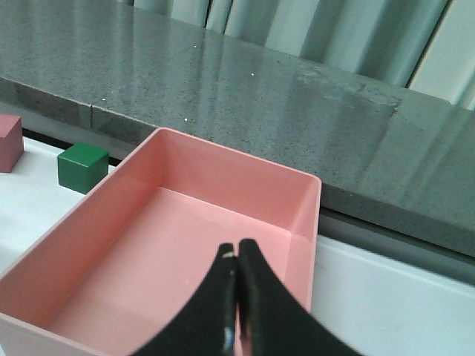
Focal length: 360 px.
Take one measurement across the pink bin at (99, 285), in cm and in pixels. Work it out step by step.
Actual span ~ 26.6 cm
Opposite edges: (35, 242), (314, 240)
Span in the image = sqrt((314 - 35)**2 + (242 - 240)**2) = 279 px
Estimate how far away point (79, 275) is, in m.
0.386
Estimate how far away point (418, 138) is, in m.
0.721
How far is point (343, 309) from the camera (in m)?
0.448
